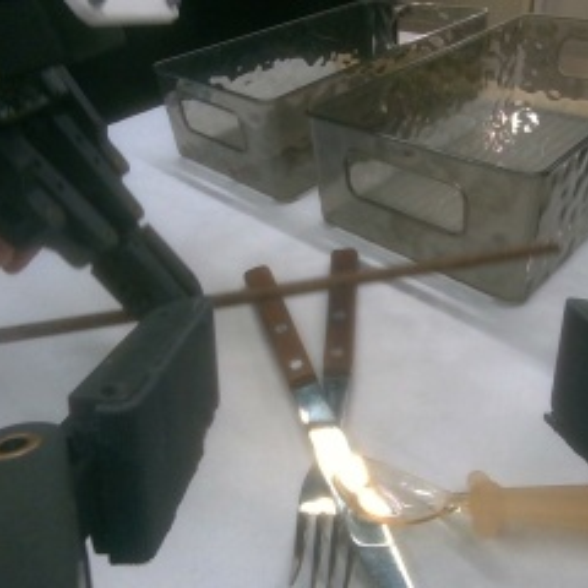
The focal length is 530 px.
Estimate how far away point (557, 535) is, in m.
0.186
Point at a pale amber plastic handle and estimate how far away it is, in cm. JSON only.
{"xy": [567, 508], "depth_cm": 18.1}
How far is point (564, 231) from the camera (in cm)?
28.1
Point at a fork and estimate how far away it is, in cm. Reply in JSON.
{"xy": [317, 508], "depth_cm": 20.0}
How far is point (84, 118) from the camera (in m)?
0.217
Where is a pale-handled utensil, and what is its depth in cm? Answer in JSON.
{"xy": [385, 496], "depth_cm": 20.2}
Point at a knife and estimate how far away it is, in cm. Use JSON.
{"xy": [376, 547], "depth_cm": 18.8}
